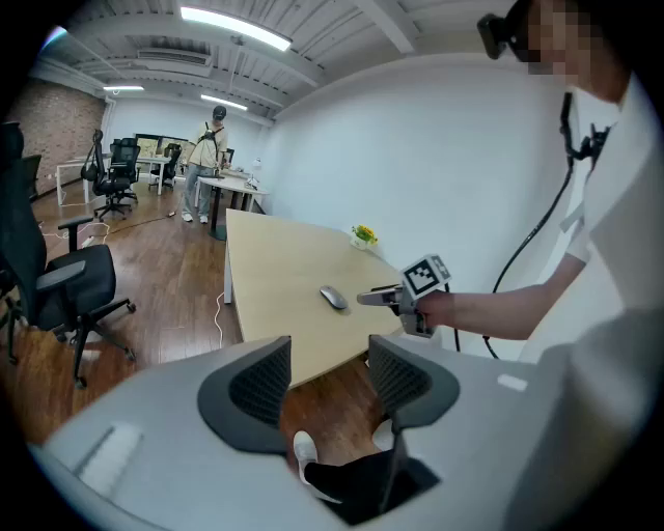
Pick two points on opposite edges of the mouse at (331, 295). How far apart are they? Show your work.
True span ≈ 9.9 cm
Opposite edges: (322, 286), (344, 308)
Span in pixels = √((344 - 322)² + (308 - 286)²) = 31 px
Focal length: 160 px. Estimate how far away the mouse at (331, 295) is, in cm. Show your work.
Depth = focal length · true span / span in pixels = 160 · 9.9 / 31 = 51.1 cm
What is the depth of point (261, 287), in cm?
42.1
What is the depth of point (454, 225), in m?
0.777
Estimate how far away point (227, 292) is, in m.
1.103
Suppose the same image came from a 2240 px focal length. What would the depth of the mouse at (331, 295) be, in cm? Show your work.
Depth = focal length · true span / span in pixels = 2240 · 9.9 / 31 = 715.4 cm
